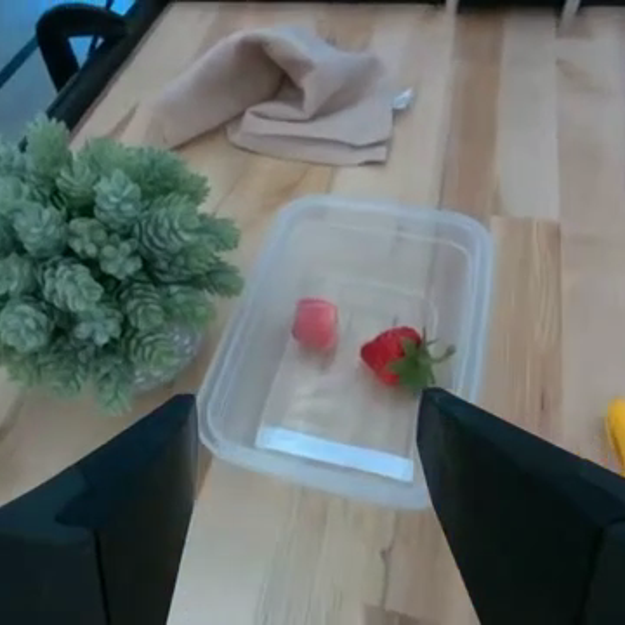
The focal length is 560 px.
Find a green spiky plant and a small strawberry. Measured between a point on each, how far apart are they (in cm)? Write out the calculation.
Green spiky plant: at (80, 261), depth ≈ 24.8 cm
Small strawberry: at (396, 355), depth ≈ 29.7 cm
Difference in the image plane ≈ 15.8 cm
Depth difference = 29.7 - 24.8 = 4.9 cm
Total distance = sqrt(difference in the image plane^2 + depth difference^2) = sqrt(15.8^2 + 4.9^2) = 16.5 cm
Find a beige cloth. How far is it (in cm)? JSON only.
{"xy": [278, 92], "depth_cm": 47.3}
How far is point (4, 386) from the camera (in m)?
0.350
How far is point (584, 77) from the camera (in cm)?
46.3
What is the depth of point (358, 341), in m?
0.336
